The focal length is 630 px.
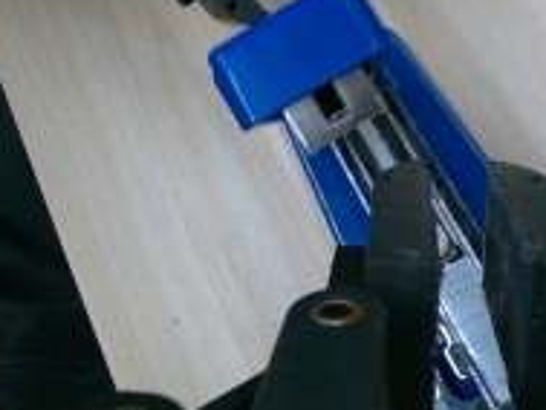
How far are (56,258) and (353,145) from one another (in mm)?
152

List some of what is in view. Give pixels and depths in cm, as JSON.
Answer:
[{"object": "raised blue cap", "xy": [293, 50], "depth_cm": 16.4}]

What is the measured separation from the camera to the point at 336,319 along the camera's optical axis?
0.071 meters

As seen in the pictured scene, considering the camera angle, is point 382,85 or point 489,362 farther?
point 382,85

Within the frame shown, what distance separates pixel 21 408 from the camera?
254mm

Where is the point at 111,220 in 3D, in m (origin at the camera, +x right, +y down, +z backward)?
(-0.056, 0.005, -0.243)

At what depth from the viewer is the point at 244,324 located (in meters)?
0.214

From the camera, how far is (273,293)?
0.698 ft

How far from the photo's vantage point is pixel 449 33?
212mm

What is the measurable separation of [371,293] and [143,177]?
17.9 cm

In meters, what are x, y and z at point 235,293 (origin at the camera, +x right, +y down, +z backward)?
(-0.011, 0.029, -0.218)

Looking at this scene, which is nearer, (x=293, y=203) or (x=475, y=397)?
(x=475, y=397)

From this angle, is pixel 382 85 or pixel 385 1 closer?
pixel 382 85

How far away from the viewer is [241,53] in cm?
16.6

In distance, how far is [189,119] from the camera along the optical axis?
24.2 cm

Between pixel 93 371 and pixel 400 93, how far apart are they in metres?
0.162

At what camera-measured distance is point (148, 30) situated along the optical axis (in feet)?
0.853
